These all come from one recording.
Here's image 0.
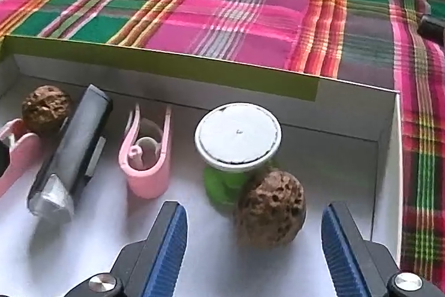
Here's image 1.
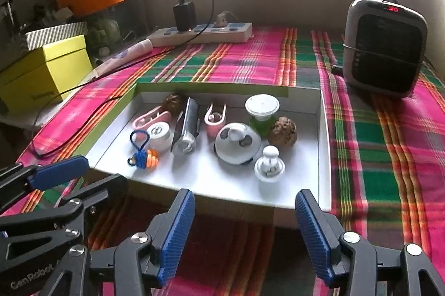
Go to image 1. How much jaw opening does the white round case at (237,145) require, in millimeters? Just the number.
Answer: 43
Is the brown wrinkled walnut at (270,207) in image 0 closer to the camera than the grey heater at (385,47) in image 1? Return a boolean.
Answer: True
